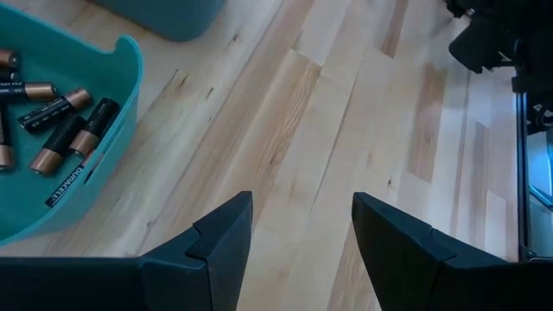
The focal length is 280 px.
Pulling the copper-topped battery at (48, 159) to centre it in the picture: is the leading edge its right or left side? Right.
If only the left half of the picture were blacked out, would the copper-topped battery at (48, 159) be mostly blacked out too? Yes.
